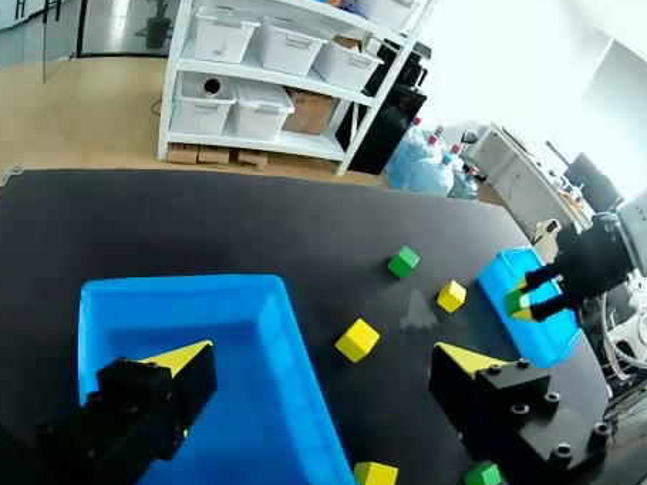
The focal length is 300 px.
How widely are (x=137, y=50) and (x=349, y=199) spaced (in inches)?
114.78

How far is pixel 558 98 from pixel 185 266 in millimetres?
4163

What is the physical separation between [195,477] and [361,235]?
37.9 cm

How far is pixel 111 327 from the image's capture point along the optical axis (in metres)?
0.215

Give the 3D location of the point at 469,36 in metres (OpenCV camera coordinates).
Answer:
(1.262, -1.764, 1.892)

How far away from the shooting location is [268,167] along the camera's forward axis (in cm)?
166.2

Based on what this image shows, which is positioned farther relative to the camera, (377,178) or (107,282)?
(377,178)

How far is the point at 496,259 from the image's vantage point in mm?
457

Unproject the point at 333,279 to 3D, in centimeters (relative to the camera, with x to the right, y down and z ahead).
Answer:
(1.2, 4.6, 37.0)

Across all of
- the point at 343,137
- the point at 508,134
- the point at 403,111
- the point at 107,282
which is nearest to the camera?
the point at 107,282

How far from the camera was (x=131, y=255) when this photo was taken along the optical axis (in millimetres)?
276

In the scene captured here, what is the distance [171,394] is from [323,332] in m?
0.254

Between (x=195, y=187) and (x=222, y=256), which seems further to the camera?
(x=195, y=187)

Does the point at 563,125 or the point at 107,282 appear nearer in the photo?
the point at 107,282

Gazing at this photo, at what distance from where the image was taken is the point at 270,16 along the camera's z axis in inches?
52.24

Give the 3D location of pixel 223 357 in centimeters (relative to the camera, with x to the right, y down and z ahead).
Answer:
(-9.2, 10.7, 25.2)

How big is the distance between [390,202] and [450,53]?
231.5 centimetres

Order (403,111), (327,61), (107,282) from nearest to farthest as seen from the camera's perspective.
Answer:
(107,282) < (327,61) < (403,111)

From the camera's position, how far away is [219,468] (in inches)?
7.25

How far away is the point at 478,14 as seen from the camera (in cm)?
173.7

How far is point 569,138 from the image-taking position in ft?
8.145

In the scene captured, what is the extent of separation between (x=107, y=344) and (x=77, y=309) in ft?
0.173

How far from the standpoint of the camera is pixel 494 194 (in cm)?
291.1
